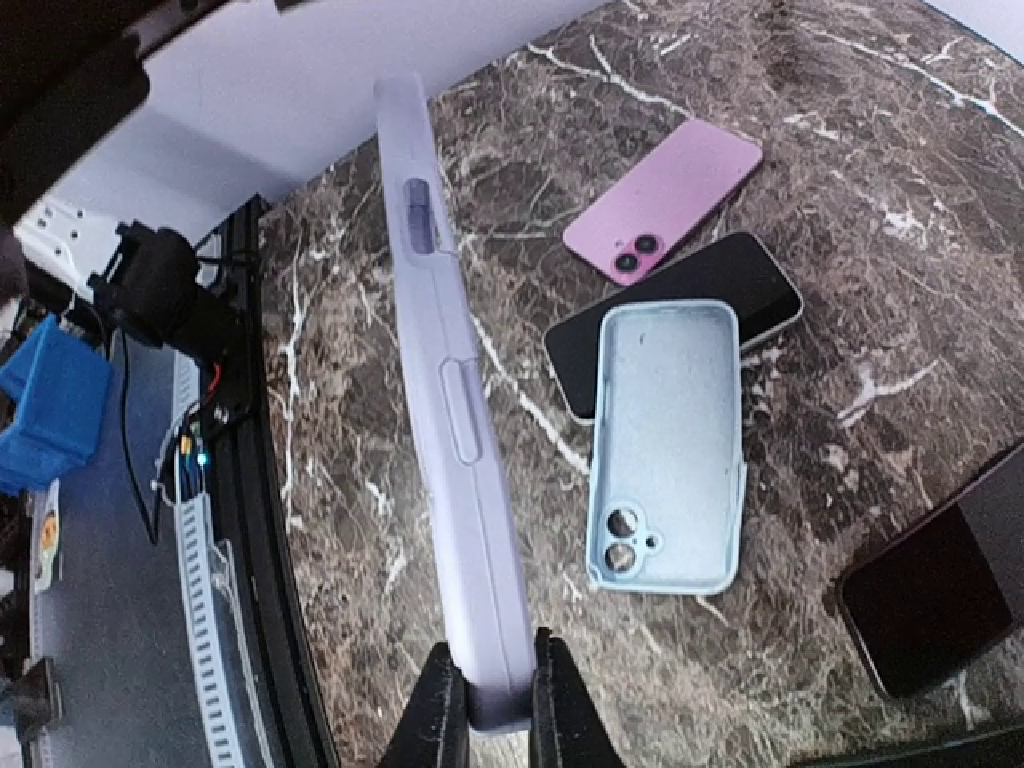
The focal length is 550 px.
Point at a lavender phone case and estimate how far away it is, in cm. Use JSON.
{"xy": [488, 631], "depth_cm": 7.9}
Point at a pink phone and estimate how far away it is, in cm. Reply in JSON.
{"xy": [698, 167], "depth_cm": 33.4}
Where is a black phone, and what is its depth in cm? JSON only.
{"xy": [733, 271], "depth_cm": 29.1}
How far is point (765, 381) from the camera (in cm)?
27.0
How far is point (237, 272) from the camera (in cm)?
51.6
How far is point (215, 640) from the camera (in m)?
0.345
